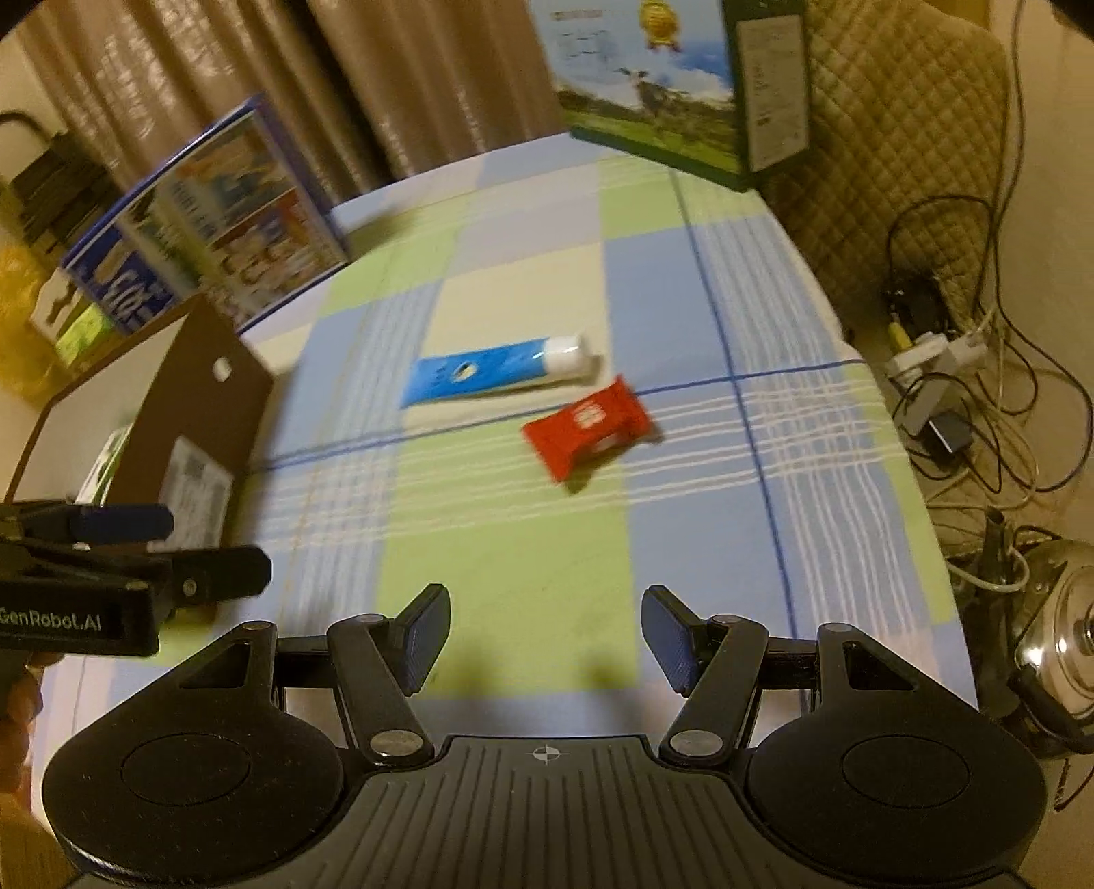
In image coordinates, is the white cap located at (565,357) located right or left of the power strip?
Left.

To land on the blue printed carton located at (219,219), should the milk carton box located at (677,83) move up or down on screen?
Down.

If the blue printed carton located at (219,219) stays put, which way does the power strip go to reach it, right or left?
Left.

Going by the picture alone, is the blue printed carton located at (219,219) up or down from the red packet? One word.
Up.

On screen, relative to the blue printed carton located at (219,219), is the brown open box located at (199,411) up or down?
Down.

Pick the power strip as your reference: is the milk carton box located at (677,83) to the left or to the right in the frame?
Left.

